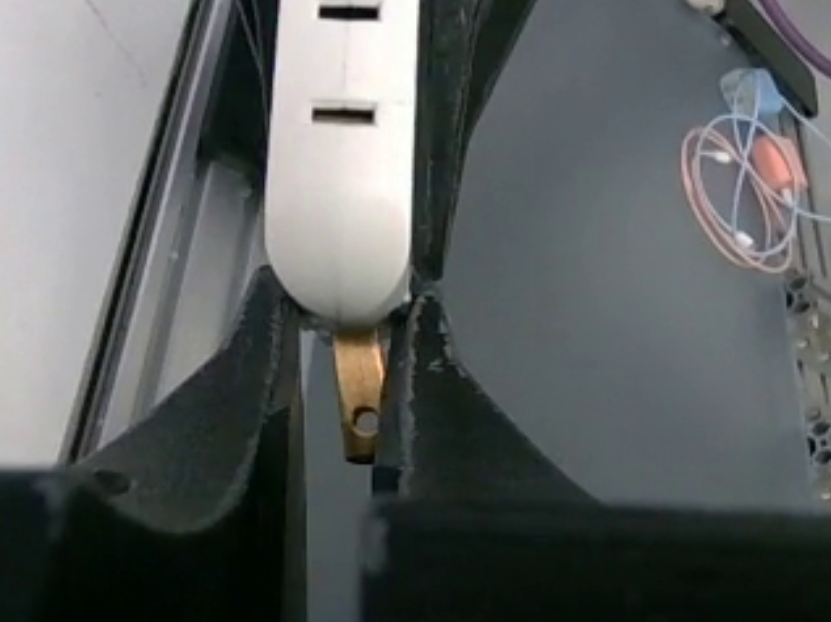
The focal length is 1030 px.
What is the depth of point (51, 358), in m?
0.404
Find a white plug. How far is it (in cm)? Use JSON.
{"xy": [347, 38], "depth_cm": 11.7}
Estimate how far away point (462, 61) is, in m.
0.156
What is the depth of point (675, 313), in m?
0.692
